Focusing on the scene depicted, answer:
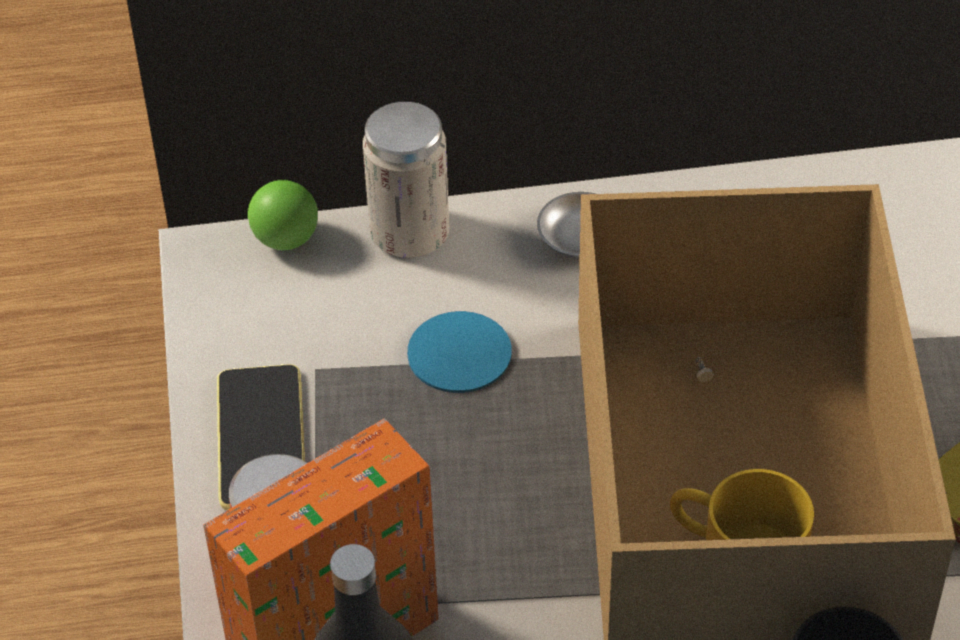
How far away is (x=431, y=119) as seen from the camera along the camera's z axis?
1995mm

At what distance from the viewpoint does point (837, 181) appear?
2.13 metres

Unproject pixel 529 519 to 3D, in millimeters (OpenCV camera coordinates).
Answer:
(43, 172, 1863)

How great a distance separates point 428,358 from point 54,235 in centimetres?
117.7

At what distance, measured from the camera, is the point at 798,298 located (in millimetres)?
1986

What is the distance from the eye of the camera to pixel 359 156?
2.40m

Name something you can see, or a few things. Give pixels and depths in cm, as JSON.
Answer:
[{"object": "ball", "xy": [282, 215], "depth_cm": 203.4}, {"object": "coaster", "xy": [459, 352], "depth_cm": 198.5}]

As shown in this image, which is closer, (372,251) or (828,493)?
(828,493)

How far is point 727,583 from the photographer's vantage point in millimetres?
1671

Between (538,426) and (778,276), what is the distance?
0.849 feet

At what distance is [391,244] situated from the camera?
2.06 metres

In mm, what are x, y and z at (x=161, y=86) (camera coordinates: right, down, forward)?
(-335, -246, 2279)

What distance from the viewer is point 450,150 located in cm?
240.8

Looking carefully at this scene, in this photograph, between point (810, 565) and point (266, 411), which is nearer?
point (810, 565)

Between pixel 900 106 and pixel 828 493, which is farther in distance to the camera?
pixel 900 106

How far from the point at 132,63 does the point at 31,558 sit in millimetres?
904

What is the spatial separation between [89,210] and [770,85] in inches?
42.79

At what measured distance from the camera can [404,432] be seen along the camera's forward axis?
1929 millimetres
